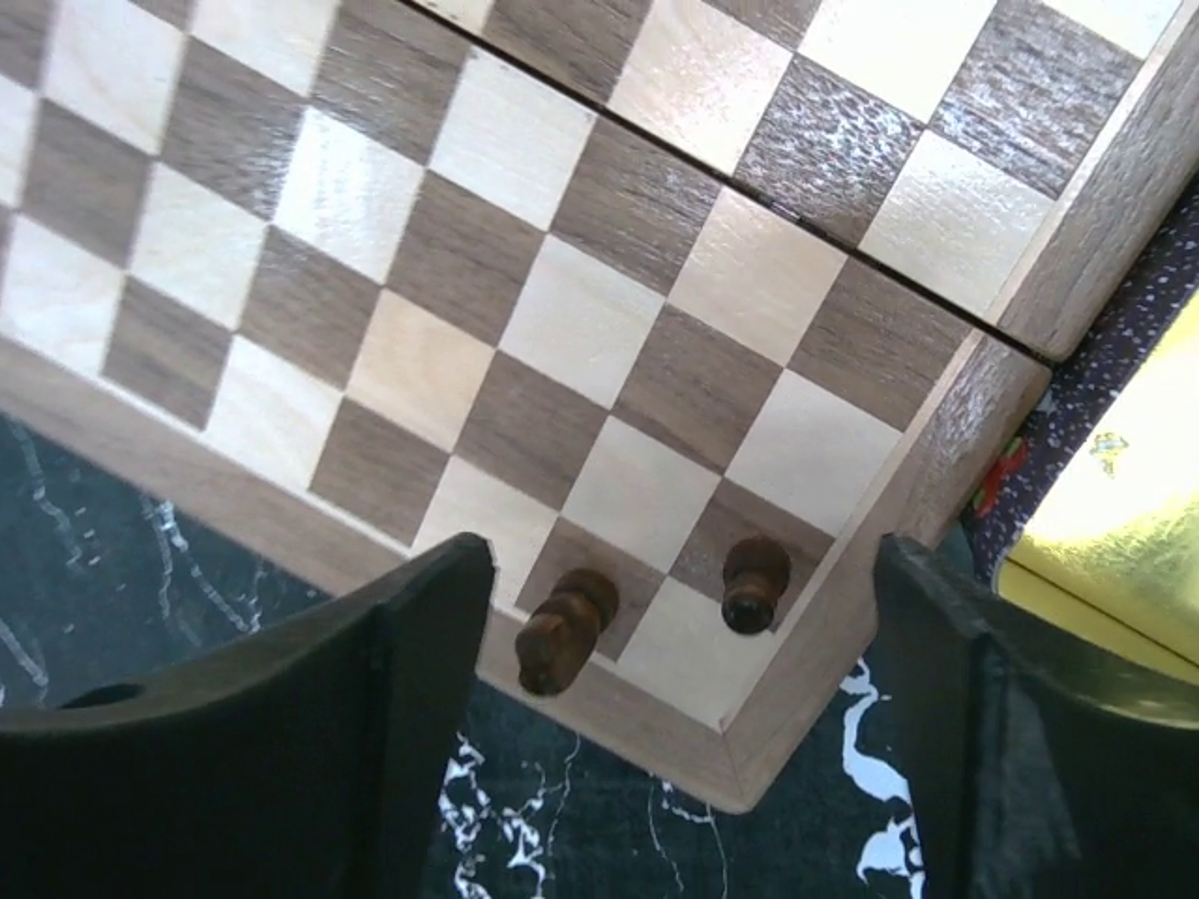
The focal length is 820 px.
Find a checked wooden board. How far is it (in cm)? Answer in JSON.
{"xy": [418, 280], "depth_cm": 18.9}
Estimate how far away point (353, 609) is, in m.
0.11
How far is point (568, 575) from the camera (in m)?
0.20
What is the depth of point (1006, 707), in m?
0.10
